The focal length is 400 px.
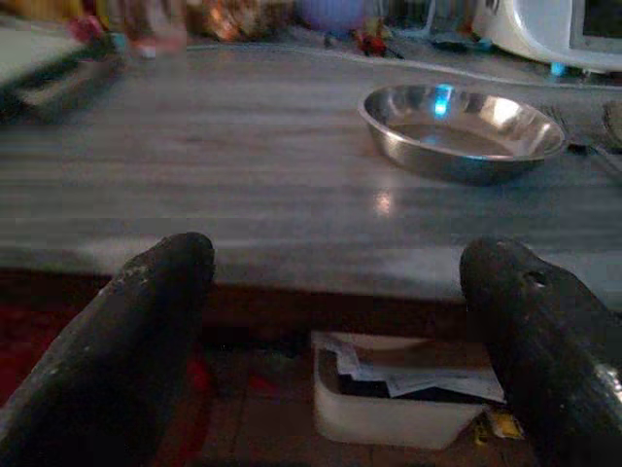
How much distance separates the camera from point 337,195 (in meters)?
0.224

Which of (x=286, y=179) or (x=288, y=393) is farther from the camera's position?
(x=288, y=393)

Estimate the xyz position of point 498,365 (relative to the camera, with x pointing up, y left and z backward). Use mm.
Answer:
(-27, -37, -80)

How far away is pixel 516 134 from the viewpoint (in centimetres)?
28.9

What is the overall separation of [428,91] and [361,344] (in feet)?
1.495

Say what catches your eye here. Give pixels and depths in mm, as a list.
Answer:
- bowl [463, 131]: 294 mm

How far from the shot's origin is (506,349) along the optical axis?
0.076 metres

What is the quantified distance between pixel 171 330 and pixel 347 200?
158 mm

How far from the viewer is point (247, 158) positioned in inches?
9.82

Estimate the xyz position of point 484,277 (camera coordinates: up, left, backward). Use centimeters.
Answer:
(-1.0, -3.9, -9.0)

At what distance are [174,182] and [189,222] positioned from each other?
0.128ft

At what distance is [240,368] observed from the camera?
0.893 meters

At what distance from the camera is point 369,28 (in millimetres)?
536

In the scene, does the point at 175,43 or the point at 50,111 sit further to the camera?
the point at 175,43

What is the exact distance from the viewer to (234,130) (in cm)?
27.8

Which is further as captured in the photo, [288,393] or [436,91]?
[288,393]

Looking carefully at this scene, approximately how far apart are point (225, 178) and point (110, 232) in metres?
0.070

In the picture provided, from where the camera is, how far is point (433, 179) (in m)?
0.248
